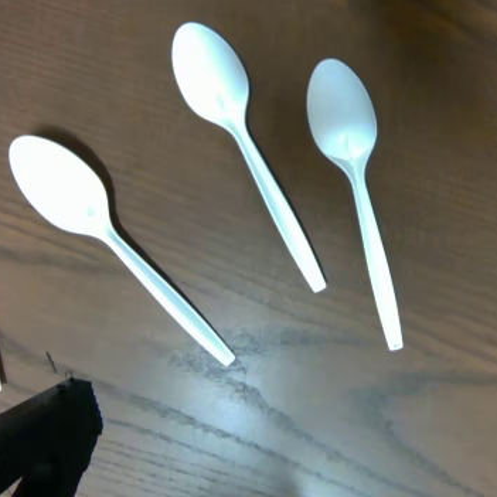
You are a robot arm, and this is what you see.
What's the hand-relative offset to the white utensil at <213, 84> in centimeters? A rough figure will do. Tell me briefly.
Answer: 5 centimeters left, 4 centimeters up and 20 centimeters forward from the fingertips.
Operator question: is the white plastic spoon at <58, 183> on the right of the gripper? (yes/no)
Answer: no
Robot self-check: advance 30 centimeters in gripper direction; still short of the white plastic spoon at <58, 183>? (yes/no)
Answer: no
